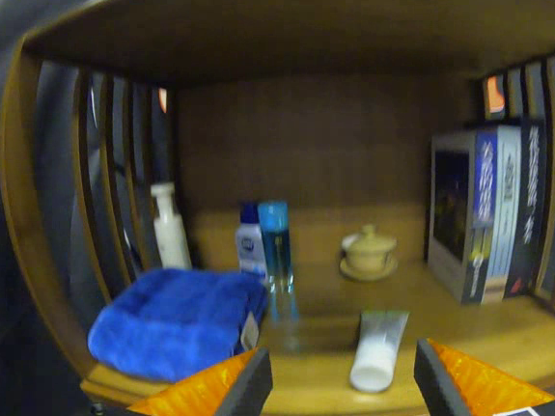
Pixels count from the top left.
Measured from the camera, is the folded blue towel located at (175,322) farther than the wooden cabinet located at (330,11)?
yep
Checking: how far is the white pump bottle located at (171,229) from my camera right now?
approximately 17.9 inches
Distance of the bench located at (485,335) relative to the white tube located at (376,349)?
approximately 5.7 inches
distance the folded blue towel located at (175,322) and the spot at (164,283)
approximately 3.6 inches
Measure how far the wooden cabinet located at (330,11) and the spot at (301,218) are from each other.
approximately 15.3 inches
